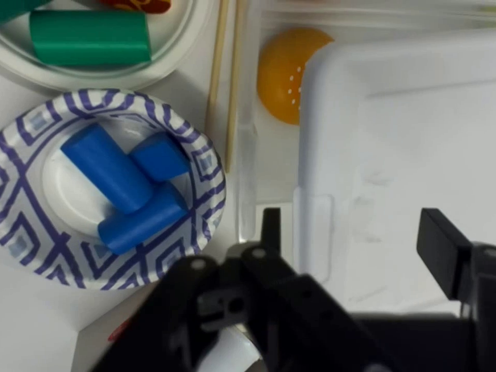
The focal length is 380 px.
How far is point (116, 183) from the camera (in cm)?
25.4
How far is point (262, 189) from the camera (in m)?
0.32
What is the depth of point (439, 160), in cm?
21.3
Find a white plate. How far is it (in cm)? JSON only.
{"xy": [2, 42], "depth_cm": 21.2}
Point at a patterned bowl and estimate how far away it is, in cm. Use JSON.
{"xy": [44, 205], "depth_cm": 26.6}
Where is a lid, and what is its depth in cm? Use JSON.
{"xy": [453, 124], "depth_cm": 20.2}
